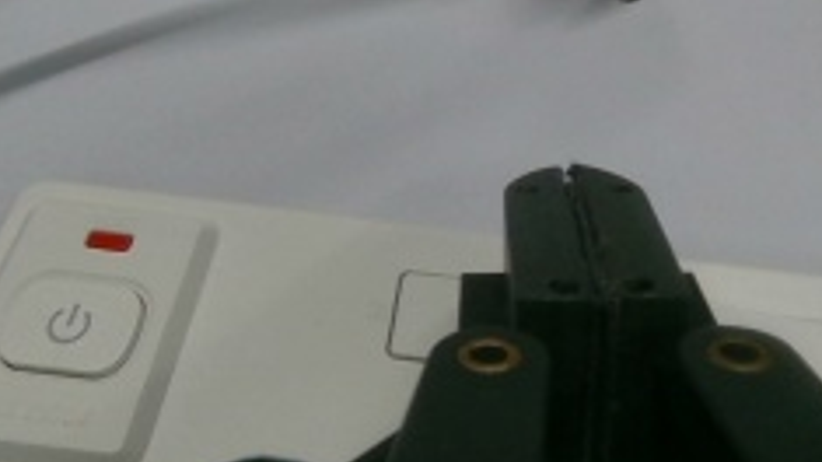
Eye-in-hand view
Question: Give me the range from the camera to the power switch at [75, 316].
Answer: 105 mm

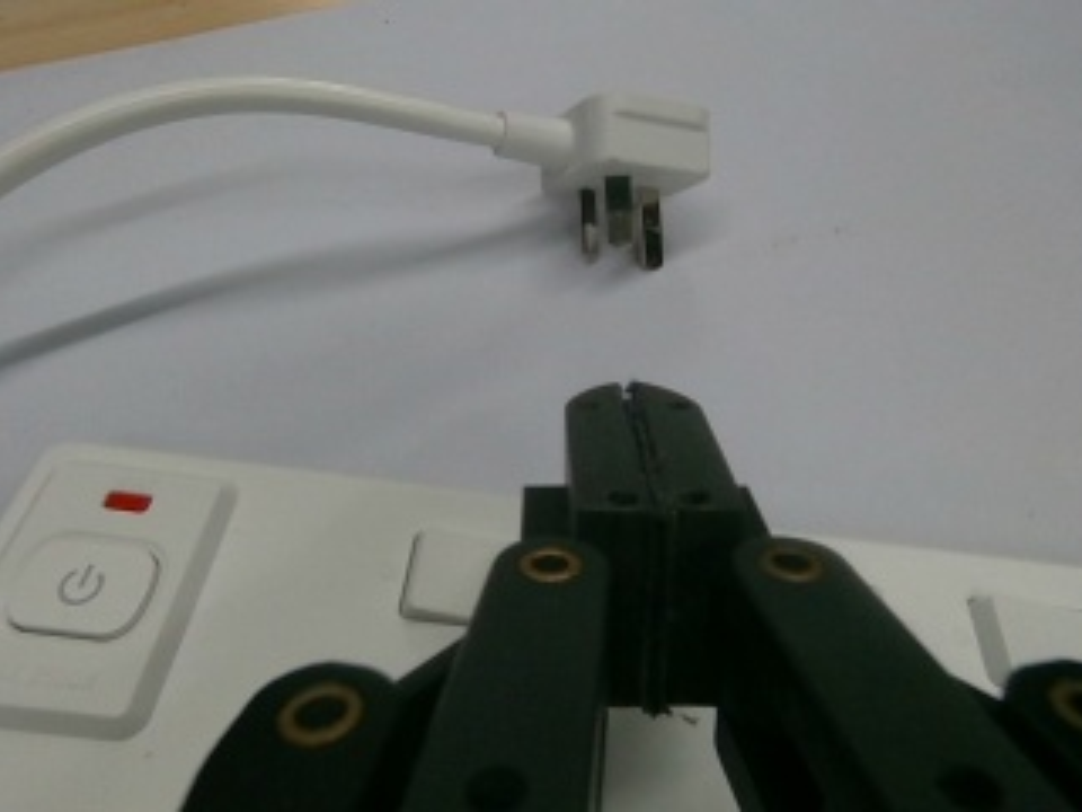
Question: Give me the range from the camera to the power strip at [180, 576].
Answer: 104 mm

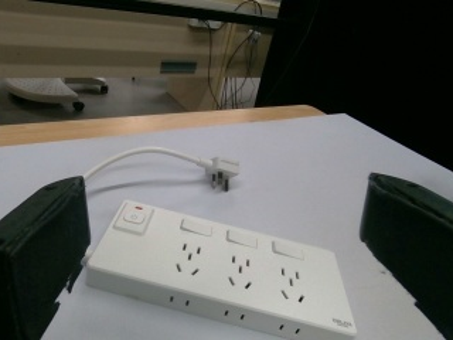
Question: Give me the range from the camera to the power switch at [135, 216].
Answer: 286 mm

